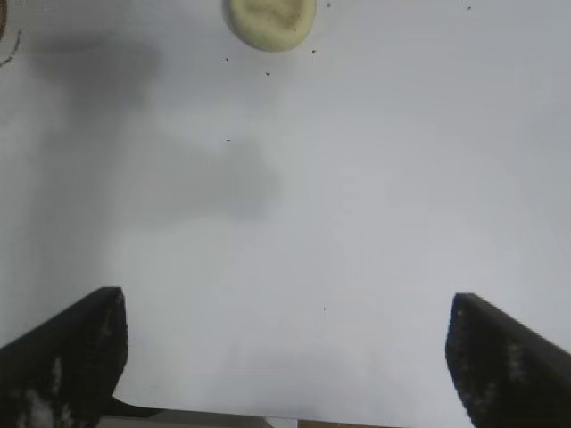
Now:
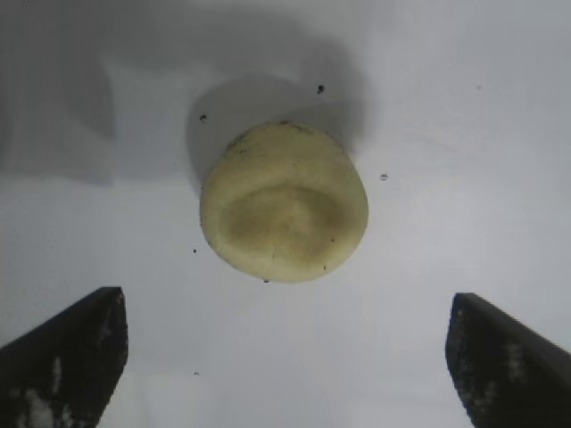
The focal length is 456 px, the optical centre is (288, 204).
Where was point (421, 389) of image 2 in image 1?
[366, 129]
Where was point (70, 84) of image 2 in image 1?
out of view
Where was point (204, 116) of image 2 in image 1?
out of view
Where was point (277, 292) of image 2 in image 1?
[276, 76]
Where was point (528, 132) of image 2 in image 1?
out of view
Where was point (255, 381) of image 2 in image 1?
[267, 134]
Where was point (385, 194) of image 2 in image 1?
[331, 14]
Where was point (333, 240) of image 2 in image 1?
[300, 12]
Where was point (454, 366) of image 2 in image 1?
on the gripper
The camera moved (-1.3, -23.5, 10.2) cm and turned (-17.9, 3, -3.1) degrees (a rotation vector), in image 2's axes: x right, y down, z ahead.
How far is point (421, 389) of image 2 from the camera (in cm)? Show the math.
Match in image 1: (366, 129)
Lens distortion: small
Without the rotation = (366, 129) rotated by (17.9, -3, 3.1) degrees = (357, -25)
Shift in y = -25 − 389 = -414 px
Pixels from centre = -25 − 204 = -229 px
Depth = (focal length × move down − pixels from centre × move ahead) / shift = (456 × (-23.5) − (-229) × 10.2) / (-414) = (-10716 − (-2335.8)) / (-414) = -8380.2 / (-414) = 20.2 cm
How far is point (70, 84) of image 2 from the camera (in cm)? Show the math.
Match in image 1: out of view, so can't triangulate
Estimated depth ≈ 17.4 cm
